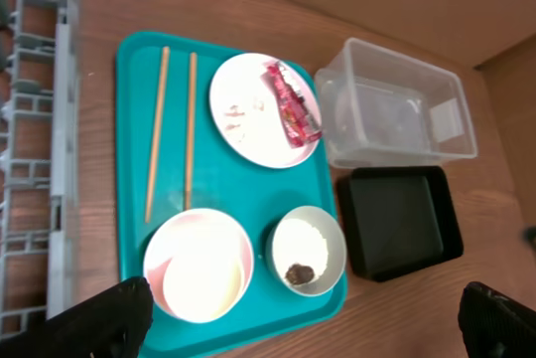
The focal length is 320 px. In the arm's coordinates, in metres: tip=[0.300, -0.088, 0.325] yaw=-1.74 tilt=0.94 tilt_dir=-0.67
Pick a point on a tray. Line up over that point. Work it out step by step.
Tray: pixel (240, 188)
Where the gripper would land: (141, 288)
Error right in the picture ≈ 0.105 m
Error up in the picture ≈ 0.135 m
Picture right, in the arm's axes = (cos(yaw), sin(yaw)) = (cos(-1.74), sin(-1.74)) = (-0.168, -0.986)
Picture up, in the arm's axes = (-sin(yaw), cos(yaw)) = (0.986, -0.168)
Move = error right × picture right + error up × picture up = 0.105 × (-0.168, -0.986) + 0.135 × (0.986, -0.168) = (0.115, -0.126) m
New position = tip + move = (0.300, -0.088) + (0.115, -0.126) = (0.415, -0.214) m
Length of the move = √(0.115² + (-0.126)²) = 0.171 m
Lined up before moving (within 0.02 m)? 0.171 ≥ 0.02, so no
